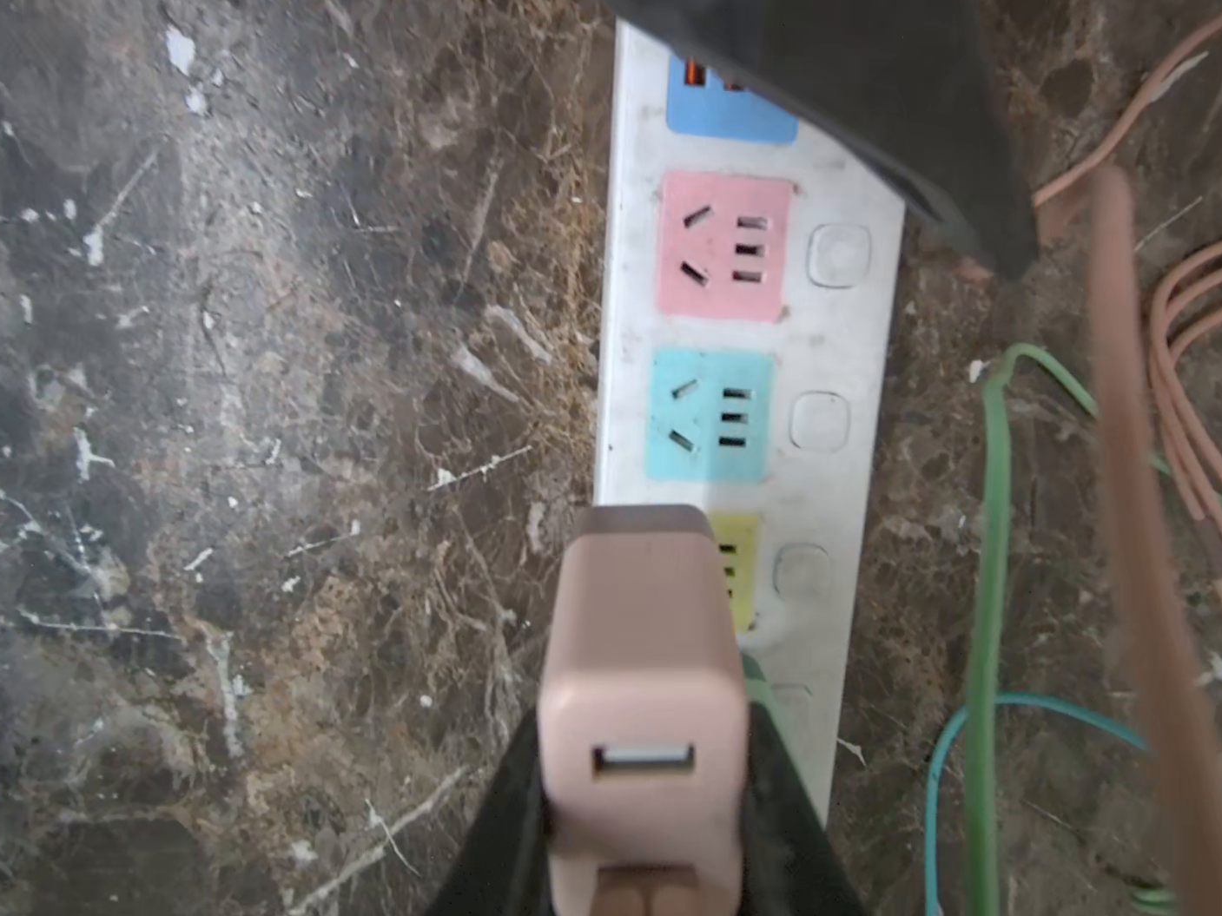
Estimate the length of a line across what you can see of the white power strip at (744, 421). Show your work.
Real size: about 7.7 cm
Opposite edges: (598, 413), (874, 429)
Apparent size = sqrt((874 - 598)^2 + (429 - 413)^2) = 276 px
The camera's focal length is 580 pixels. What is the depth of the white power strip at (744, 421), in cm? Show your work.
Distance = focal length * real size / apparent size = 580 * 7.7 / 276 = 16.2 cm
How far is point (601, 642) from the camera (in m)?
0.076
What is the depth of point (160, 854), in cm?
19.6
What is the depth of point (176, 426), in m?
0.173
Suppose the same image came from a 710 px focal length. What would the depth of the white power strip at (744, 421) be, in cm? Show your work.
Distance = focal length * real size / apparent size = 710 * 7.7 / 276 = 19.8 cm
